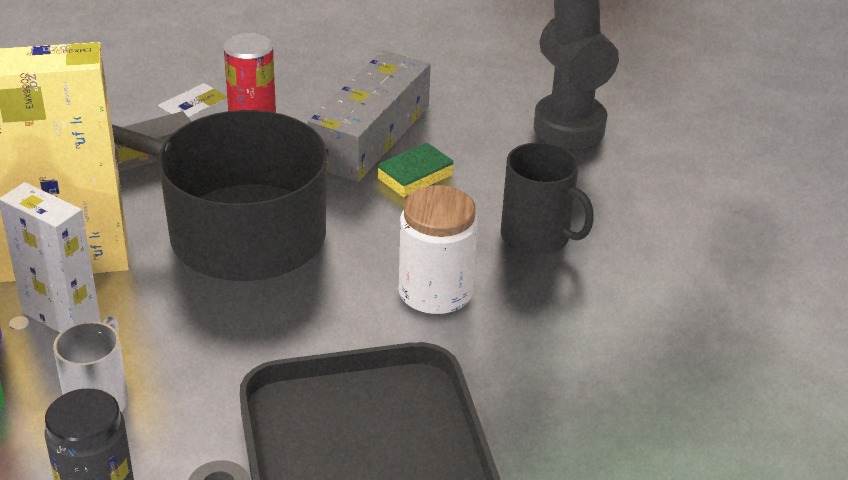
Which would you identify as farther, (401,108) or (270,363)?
(401,108)

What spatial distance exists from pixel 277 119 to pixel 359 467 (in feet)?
1.655

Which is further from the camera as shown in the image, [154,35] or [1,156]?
[154,35]

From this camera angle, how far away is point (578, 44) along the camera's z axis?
5.509ft

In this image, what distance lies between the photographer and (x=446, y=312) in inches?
58.50

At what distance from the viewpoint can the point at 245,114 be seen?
63.42 inches

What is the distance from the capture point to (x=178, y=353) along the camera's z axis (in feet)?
4.682

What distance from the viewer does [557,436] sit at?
1.348m

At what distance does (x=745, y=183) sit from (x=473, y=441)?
613 millimetres

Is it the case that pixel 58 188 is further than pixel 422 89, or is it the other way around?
pixel 422 89

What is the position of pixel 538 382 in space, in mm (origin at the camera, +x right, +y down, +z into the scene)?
(126, 156, 1410)

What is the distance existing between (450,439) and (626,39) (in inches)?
35.72

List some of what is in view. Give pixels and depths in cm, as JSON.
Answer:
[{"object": "mug", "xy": [541, 204], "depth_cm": 153.8}, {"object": "jar", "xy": [87, 437], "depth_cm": 115.6}]

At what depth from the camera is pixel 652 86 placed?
75.15 inches

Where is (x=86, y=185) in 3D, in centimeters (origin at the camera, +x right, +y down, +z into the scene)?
(-38.1, -6.2, 145.1)

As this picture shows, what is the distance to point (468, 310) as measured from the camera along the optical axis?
59.05 inches

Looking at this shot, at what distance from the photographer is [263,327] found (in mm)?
1465

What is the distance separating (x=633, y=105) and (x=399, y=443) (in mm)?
749
